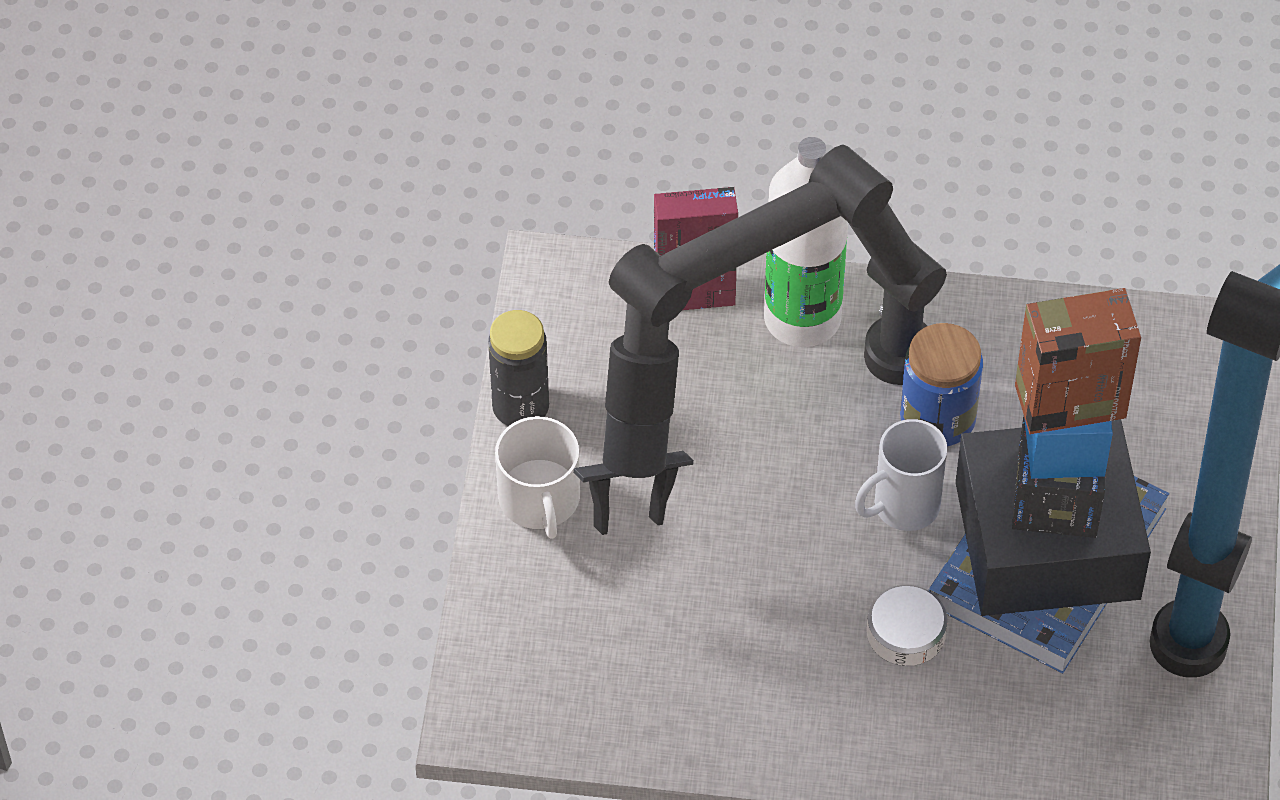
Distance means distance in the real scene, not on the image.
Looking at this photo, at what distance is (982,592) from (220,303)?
1723 mm

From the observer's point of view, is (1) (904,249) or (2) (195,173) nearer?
(1) (904,249)

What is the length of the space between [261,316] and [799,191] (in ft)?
5.478

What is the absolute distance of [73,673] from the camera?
16.793 ft

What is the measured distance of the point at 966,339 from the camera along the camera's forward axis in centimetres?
417.0

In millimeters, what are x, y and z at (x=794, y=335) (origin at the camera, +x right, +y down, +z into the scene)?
(173, -72, 4307)

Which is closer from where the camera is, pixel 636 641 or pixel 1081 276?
pixel 636 641

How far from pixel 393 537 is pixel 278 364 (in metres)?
0.334

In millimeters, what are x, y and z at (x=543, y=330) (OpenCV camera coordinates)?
(-105, -75, 4157)

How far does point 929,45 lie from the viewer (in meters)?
5.710

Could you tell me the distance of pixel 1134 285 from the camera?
5.466 m

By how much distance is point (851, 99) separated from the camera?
565.4 cm

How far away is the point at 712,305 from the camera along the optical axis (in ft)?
14.271

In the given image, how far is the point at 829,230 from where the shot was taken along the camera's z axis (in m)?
4.148

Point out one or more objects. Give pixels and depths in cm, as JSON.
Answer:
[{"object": "can", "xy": [906, 625], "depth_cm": 408.2}]

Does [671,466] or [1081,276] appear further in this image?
[1081,276]

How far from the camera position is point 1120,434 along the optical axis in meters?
4.101

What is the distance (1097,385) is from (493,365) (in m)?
0.704
